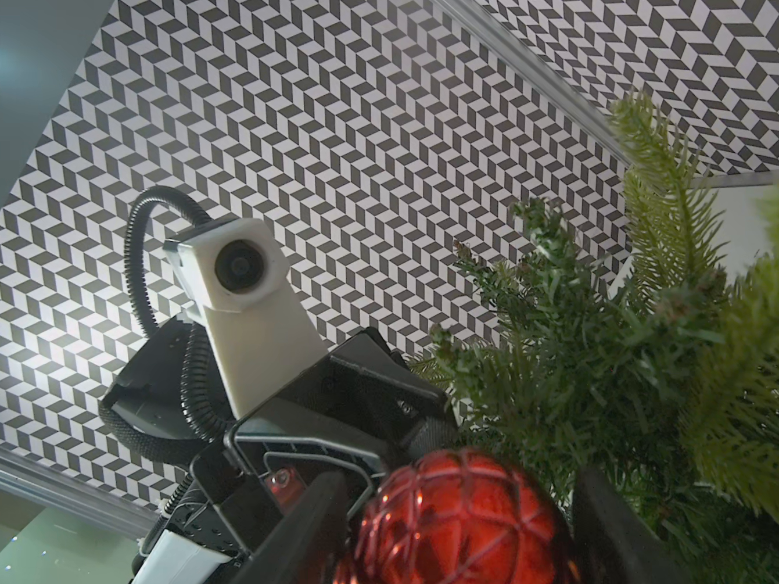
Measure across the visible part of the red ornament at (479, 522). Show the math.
Physical size ≈ 4.0 cm
Edges: (361, 522), (564, 522)
Apparent size = 564 - 361 = 203 px
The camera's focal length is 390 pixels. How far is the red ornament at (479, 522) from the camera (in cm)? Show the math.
Distance = focal length * physical size / apparent size = 390 * 4.0 / 203 = 7.7 cm
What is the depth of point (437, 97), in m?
0.683
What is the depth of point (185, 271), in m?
0.173
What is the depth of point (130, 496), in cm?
71.4
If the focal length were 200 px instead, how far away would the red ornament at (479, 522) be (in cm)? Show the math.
Distance = focal length * physical size / apparent size = 200 * 4.0 / 203 = 3.9 cm
